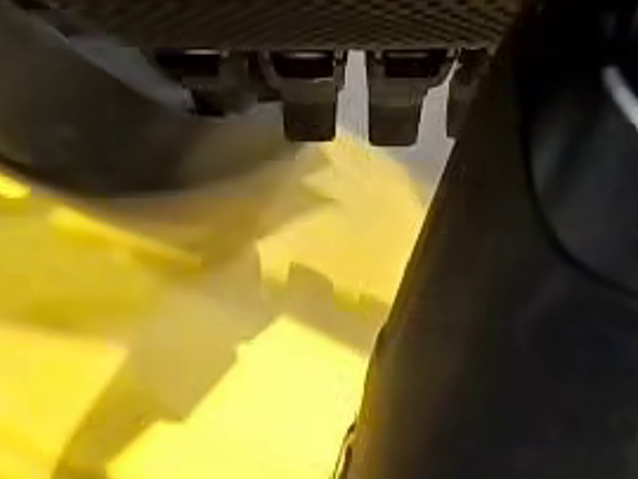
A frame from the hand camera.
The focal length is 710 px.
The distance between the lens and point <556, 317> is 6.2 centimetres.
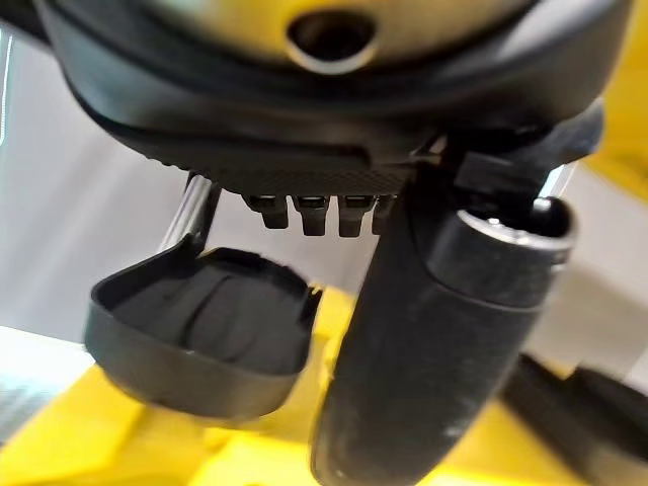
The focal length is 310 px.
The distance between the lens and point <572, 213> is 5.7 centimetres.
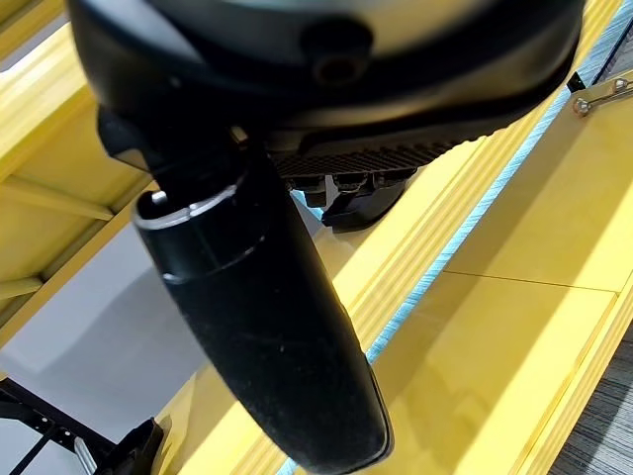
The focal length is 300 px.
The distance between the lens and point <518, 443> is 44.2 centimetres.
